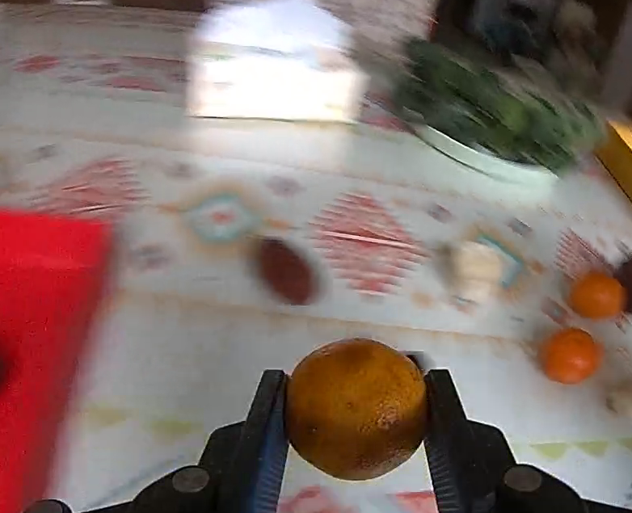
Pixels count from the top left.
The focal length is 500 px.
point (x=307, y=29) vs point (x=339, y=202) closest: Point (x=339, y=202)
3D dist point (x=452, y=27) to point (x=478, y=167): 154.2 inches
distance point (x=465, y=39) to point (x=307, y=29): 145.4 inches
camera-to-point (x=478, y=167) distance: 16.5 inches
farther target (point (x=545, y=26), point (x=293, y=107)): Point (x=545, y=26)
